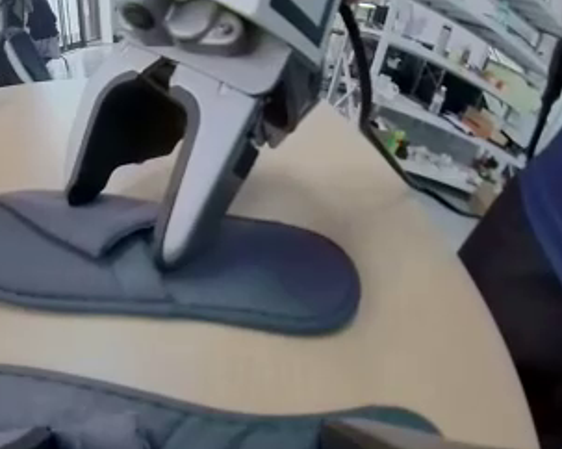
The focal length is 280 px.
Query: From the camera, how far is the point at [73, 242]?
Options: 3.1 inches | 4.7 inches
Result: 4.7 inches
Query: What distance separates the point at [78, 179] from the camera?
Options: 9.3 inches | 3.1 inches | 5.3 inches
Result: 5.3 inches
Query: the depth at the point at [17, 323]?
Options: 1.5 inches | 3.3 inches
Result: 3.3 inches
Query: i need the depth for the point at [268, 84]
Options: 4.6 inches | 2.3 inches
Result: 4.6 inches
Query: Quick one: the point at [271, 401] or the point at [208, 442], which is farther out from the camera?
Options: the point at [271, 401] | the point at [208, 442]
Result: the point at [271, 401]
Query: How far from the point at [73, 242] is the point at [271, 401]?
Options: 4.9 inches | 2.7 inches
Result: 4.9 inches
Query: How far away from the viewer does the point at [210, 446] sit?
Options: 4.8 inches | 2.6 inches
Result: 2.6 inches
